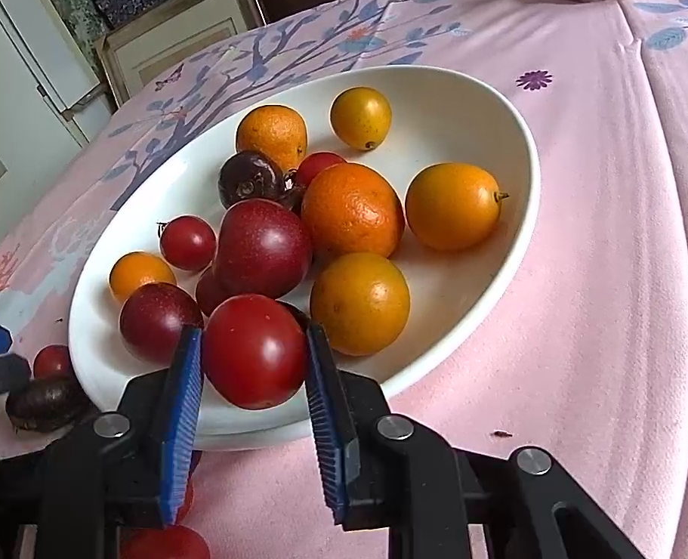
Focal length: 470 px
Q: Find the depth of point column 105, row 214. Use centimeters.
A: 38.8
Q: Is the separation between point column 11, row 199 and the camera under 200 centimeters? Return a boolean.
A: true
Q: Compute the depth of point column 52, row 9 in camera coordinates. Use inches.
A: 45.7
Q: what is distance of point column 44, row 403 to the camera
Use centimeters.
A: 19.9
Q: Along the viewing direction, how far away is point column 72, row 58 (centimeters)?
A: 127.7
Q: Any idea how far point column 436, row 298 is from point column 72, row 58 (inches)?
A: 64.7
